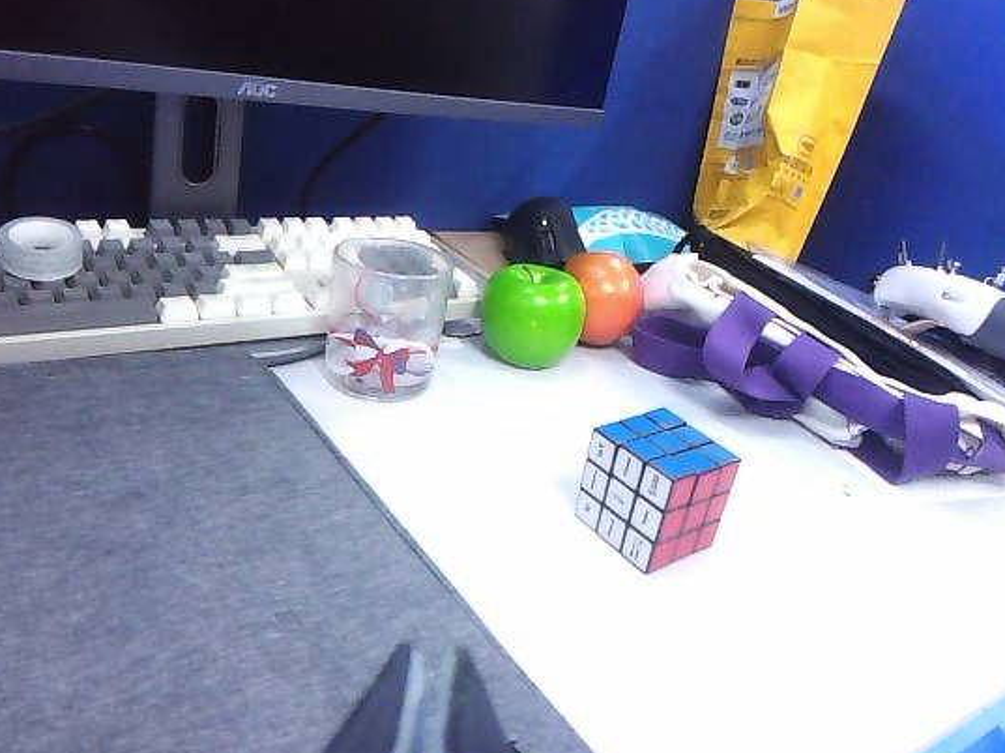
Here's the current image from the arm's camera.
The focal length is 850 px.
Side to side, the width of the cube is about 8.2 cm.
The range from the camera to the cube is 42.7 cm.
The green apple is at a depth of 62.2 cm.
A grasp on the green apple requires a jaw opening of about 7.5 cm.
